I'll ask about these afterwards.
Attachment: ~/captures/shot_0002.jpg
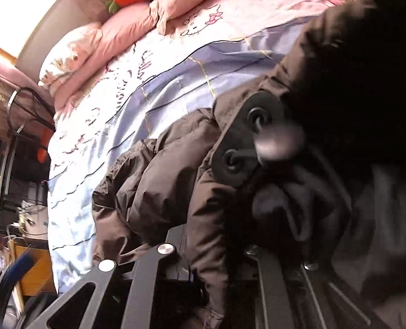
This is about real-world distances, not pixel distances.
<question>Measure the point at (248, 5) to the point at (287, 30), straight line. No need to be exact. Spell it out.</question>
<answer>Twenty centimetres.</answer>
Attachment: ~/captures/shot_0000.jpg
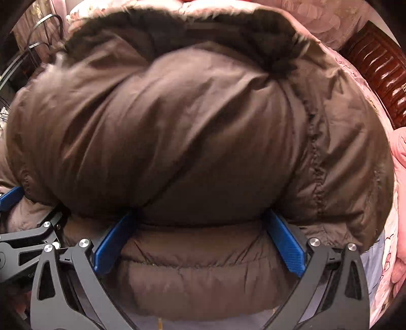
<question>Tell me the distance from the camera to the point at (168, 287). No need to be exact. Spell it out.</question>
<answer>Six centimetres.</answer>
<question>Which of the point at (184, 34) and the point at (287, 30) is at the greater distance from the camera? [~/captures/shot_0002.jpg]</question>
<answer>The point at (184, 34).</answer>
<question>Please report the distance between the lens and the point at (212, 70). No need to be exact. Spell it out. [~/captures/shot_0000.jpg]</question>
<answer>Eight centimetres.</answer>
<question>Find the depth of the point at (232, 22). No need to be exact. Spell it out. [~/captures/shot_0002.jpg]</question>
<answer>Forty-two centimetres.</answer>
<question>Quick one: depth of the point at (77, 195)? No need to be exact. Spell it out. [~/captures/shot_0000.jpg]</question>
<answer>Eight centimetres.</answer>
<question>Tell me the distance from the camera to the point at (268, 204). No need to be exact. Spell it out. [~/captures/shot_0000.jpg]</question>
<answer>Ten centimetres.</answer>
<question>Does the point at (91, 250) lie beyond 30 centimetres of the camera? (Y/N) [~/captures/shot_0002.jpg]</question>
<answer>Y.</answer>
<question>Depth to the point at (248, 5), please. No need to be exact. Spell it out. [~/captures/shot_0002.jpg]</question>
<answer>Forty-two centimetres.</answer>
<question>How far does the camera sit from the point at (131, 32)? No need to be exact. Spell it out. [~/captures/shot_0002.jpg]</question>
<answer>Sixty-one centimetres.</answer>
